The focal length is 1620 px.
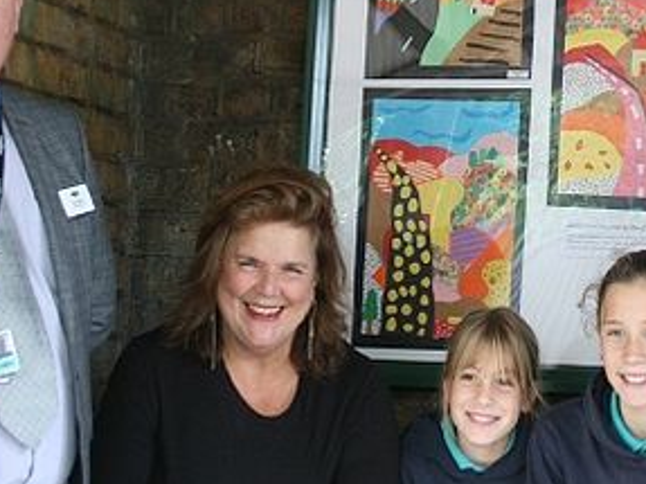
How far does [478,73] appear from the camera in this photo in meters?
3.98

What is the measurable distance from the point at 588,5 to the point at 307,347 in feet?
3.83

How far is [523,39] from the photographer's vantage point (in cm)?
395

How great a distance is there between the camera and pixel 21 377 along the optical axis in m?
2.81

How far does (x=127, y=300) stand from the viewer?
427 centimetres

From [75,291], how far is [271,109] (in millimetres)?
1338

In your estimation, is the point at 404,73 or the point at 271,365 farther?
the point at 404,73

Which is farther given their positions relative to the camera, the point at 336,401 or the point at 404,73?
the point at 404,73

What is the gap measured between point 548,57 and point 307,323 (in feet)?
3.28

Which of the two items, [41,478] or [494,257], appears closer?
[41,478]

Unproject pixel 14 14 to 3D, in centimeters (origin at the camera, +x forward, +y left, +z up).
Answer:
(290, 53, 40)

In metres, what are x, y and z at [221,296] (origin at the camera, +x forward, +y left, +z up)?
(3.31, 0.20, -0.11)

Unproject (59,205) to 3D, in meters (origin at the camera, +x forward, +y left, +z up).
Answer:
(3.00, 0.47, 0.07)

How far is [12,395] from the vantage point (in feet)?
9.19

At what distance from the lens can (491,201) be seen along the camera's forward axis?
13.0ft

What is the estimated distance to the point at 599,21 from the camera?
389 cm

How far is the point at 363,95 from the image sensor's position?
13.3 ft

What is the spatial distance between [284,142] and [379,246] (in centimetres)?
39

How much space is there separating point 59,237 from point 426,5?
1.40m

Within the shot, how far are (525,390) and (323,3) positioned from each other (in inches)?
48.4

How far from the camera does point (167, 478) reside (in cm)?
327
